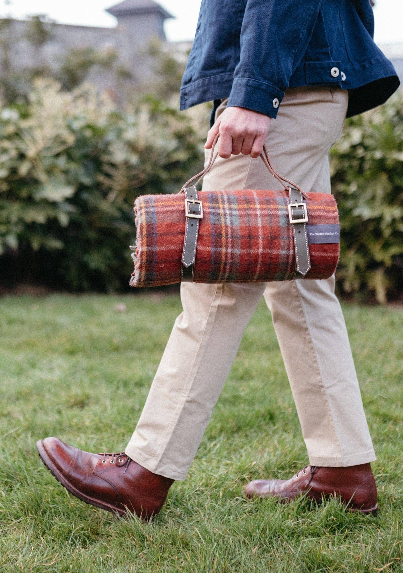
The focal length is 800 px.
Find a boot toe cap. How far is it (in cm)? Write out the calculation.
Pixel: (57, 453)
Endpoints: (36, 442), (73, 462)
Size in the image = √((73 - 36)² + (462 - 442)²) = 42 px
Actual size ≈ 9.3 cm
Distance from the camera = focal length × actual size / size in the image = 800 × 9.3 / 42 = 177.1 cm
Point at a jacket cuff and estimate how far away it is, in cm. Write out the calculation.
Pixel: (255, 96)
Endpoints: (231, 89), (280, 102)
Size in the image = √((280 - 231)² + (102 - 89)²) = 51 px
Actual size ≈ 10.2 cm
Distance from the camera = focal length × actual size / size in the image = 800 × 10.2 / 51 = 160.0 cm
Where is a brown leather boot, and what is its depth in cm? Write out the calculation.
Pixel: (105, 479)
Endpoints: (38, 450), (164, 502)
Size in the image = √((164 - 38)² + (502 - 450)²) = 136 px
Actual size ≈ 29.8 cm
Distance from the camera = focal length × actual size / size in the image = 800 × 29.8 / 136 = 175.3 cm
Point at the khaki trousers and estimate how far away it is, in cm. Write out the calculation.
Pixel: (289, 314)
Endpoints: (183, 477), (320, 87)
Size in the image = √((320 - 183)² + (477 - 87)²) = 413 px
Actual size ≈ 90.0 cm
Distance from the camera = focal length × actual size / size in the image = 800 × 90.0 / 413 = 174.3 cm
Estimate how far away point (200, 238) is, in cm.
160.6
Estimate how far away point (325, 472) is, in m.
1.806
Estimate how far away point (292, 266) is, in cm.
164.1
